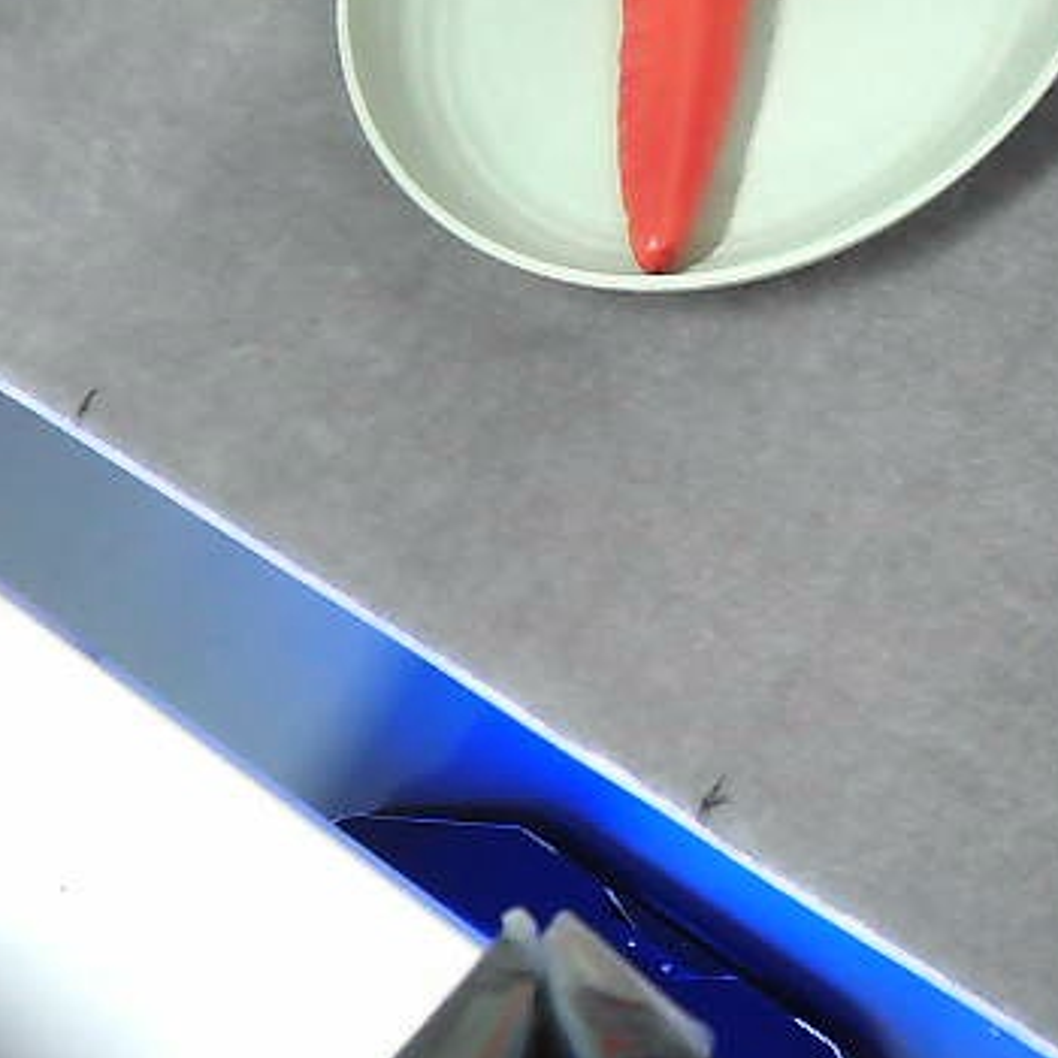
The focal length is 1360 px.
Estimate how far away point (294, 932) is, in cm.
34.9
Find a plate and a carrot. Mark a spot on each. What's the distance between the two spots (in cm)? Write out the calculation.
Plate: at (887, 83), depth ≈ 34.1 cm
Carrot: at (684, 22), depth ≈ 33.5 cm
Difference across the image ≈ 5.2 cm
Depth difference = 34.1 - 33.5 = 0.6 cm
Distance = √(difference across the image² + depth difference²) = √(5.2² + 0.6²) = 5.2 cm
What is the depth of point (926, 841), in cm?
30.5
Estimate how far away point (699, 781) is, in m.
0.32
